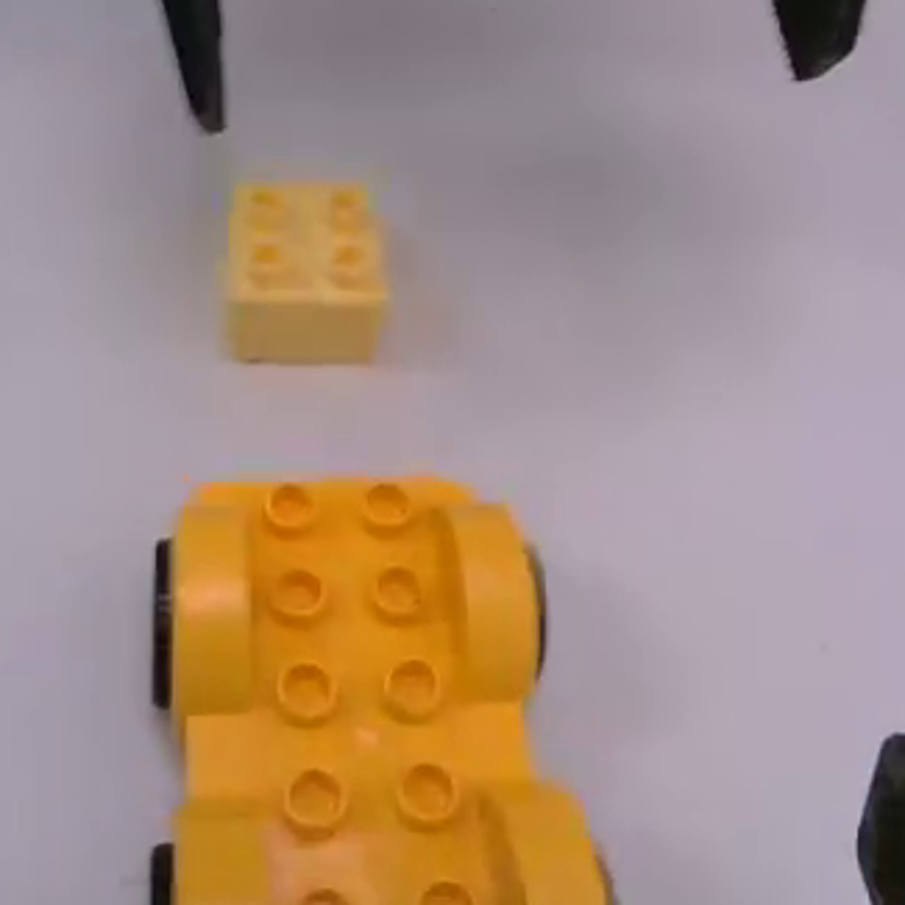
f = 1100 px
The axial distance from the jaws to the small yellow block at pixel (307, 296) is 0.133 meters.
